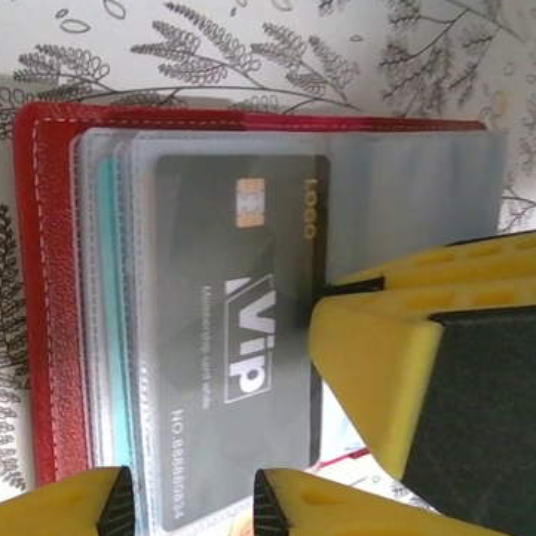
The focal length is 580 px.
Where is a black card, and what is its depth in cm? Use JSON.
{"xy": [238, 220], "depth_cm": 13.1}
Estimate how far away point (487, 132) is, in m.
0.186
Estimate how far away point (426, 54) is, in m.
0.181
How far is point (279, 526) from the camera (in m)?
0.076
